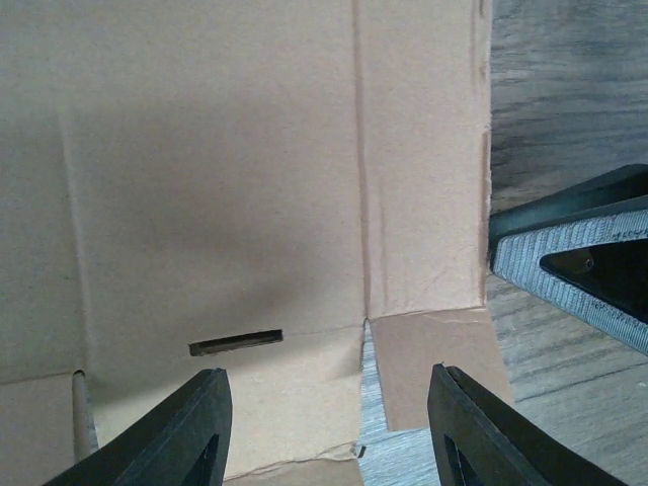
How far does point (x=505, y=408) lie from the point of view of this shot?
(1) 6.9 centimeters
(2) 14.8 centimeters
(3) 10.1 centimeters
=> 1
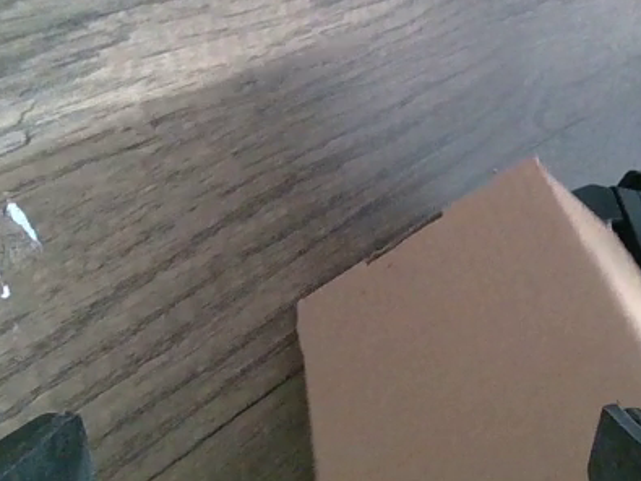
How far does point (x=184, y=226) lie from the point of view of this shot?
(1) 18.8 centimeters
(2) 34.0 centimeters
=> 1
